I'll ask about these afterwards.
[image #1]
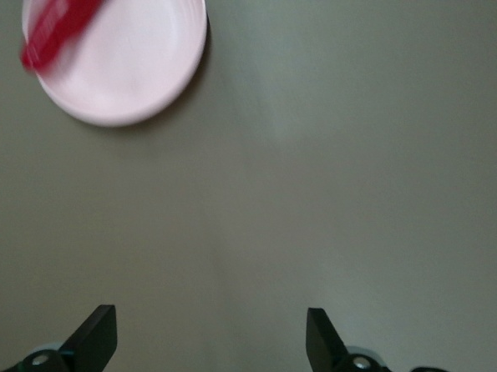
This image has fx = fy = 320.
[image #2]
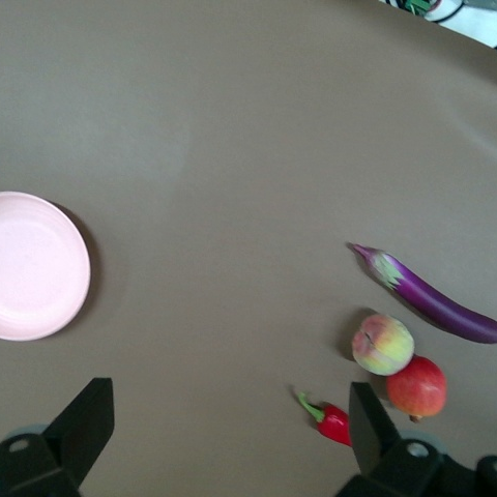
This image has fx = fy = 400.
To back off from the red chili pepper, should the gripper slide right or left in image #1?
Right.
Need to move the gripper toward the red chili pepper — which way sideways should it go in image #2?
Right.
